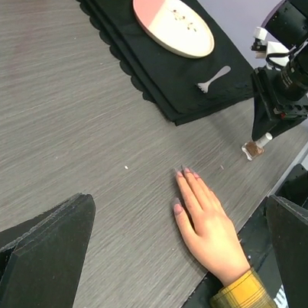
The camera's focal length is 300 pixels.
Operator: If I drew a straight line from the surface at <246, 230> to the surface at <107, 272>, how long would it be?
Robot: Roughly 242 millimeters
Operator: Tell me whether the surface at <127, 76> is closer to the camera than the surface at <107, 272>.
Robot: No
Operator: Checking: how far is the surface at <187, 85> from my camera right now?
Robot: Roughly 601 millimeters
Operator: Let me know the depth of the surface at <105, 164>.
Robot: Roughly 435 millimeters
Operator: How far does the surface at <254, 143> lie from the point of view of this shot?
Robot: Roughly 555 millimeters
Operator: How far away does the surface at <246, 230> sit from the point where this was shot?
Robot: Roughly 482 millimeters
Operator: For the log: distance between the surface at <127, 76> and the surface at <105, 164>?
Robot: Roughly 195 millimeters
